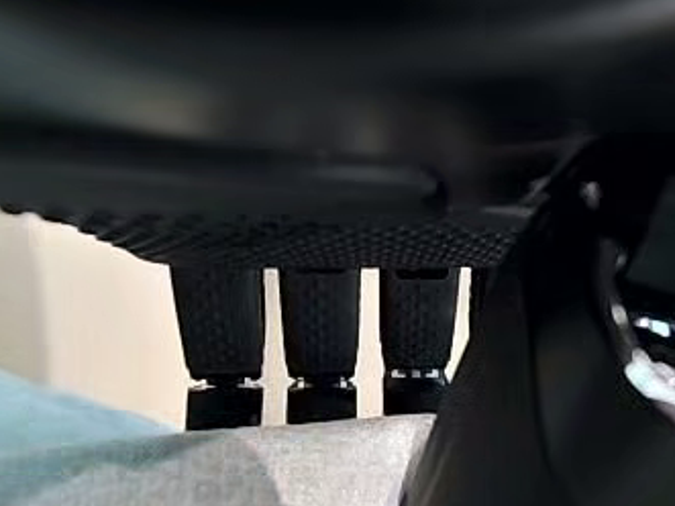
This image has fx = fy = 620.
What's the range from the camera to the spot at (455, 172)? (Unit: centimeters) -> 6.8
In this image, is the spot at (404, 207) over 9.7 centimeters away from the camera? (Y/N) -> N
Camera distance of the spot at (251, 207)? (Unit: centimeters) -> 7.8
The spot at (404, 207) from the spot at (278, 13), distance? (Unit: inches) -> 1.0
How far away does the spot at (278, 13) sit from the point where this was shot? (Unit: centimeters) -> 5.7
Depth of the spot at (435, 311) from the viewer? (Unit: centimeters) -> 12.7
